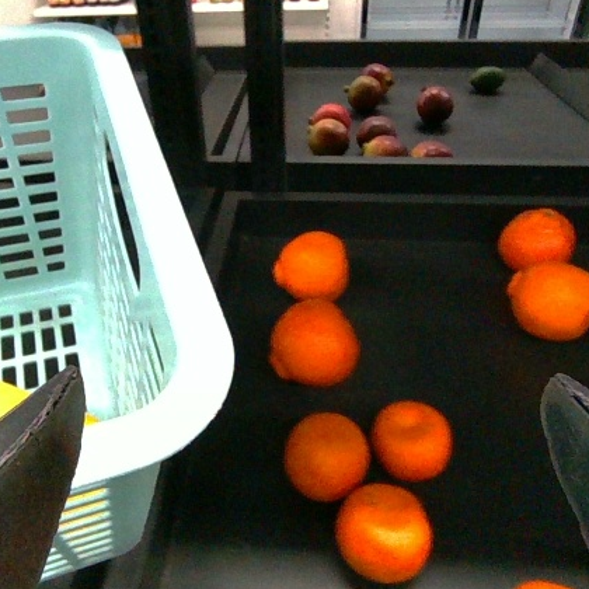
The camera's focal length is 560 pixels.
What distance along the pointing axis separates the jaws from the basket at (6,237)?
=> 27.5 centimetres
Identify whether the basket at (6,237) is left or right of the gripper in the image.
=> Left
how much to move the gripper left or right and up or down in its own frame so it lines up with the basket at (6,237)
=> 19.4 centimetres left and 11.0 centimetres down
